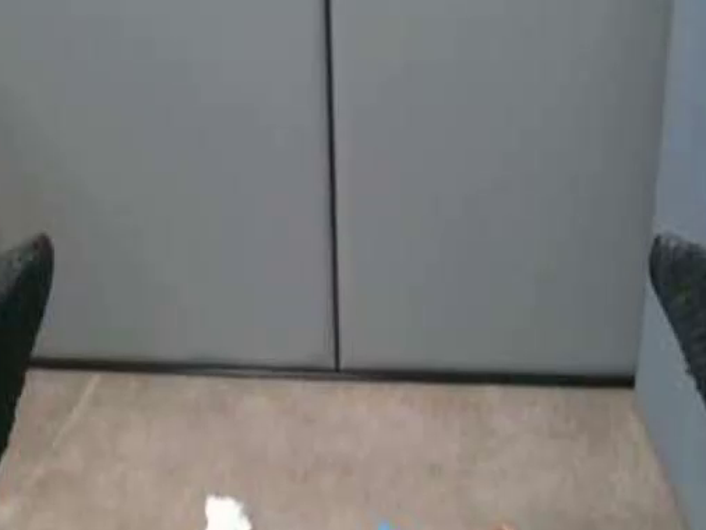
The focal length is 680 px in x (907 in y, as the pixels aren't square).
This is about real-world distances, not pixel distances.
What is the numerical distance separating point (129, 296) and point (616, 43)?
2.340 feet

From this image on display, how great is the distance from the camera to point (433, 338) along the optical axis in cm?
100.0

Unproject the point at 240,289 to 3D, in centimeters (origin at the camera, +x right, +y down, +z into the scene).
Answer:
(-16.8, 2.7, 99.9)

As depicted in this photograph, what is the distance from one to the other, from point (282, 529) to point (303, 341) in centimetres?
27.4

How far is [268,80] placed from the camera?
0.885m

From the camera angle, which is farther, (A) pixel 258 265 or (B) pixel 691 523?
(A) pixel 258 265

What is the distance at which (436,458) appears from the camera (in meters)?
0.891

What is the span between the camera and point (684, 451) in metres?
0.756

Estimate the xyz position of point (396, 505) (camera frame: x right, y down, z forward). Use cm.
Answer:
(4.9, 21.3, 81.9)

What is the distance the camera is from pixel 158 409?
0.969 meters

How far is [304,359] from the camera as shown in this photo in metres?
1.032

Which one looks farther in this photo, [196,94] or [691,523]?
[196,94]

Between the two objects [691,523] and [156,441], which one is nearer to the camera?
[691,523]

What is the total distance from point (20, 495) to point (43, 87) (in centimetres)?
41.0

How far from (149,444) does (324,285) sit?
0.960 feet

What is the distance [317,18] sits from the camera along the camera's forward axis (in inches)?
33.56

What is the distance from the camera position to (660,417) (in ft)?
2.751

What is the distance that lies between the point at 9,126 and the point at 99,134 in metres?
0.136

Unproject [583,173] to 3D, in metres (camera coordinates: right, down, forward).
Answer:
(0.289, -0.087, 0.894)

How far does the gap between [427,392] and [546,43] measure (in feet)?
1.300

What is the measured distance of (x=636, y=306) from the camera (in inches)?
37.48
